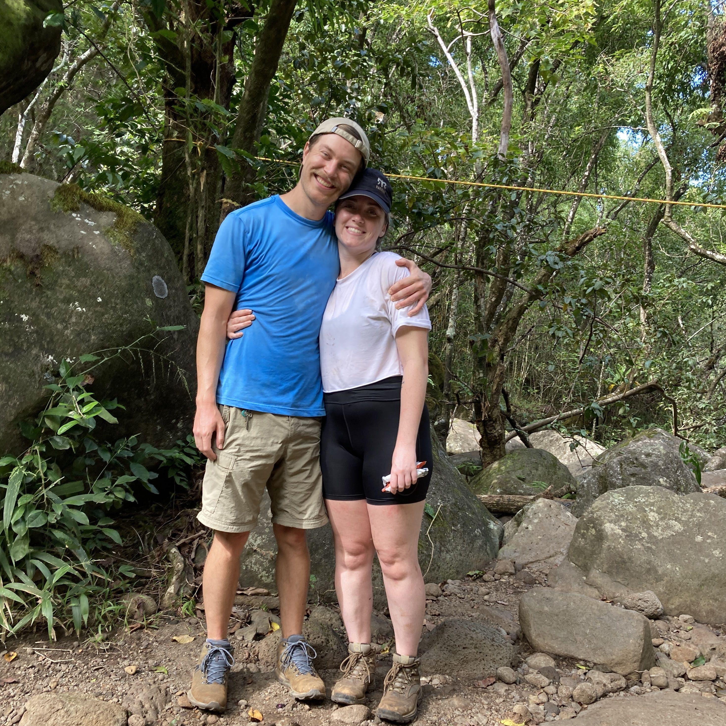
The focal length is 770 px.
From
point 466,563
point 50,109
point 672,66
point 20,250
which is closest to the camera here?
point 20,250

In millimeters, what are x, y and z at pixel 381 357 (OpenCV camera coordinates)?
(64, -19, 2659)

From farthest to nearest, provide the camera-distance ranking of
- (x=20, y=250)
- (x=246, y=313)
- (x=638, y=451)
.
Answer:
(x=638, y=451) → (x=20, y=250) → (x=246, y=313)

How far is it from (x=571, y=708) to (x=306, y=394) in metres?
1.56

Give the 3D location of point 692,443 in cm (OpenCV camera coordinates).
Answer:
(432, 106, 1009)

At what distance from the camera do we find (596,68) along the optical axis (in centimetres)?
1406

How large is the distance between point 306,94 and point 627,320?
373 centimetres

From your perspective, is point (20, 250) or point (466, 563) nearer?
point (20, 250)

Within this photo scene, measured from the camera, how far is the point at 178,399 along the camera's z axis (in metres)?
4.00

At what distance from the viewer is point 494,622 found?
144 inches

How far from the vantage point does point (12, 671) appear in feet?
9.44

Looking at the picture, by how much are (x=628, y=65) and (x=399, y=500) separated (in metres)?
12.9

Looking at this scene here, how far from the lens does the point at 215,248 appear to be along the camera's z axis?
8.83 ft

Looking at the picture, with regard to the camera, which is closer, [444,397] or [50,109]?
[444,397]

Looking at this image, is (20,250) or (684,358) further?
(684,358)

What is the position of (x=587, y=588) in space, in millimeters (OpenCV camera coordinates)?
(1221, 1229, 4138)

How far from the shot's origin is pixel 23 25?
380 cm

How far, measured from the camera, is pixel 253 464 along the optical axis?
8.82 ft

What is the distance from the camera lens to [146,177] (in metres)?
5.12

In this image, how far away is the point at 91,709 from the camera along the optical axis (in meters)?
2.58

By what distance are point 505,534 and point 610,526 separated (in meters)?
0.90

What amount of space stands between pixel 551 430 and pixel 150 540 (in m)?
7.15

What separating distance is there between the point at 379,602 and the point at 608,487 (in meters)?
3.52
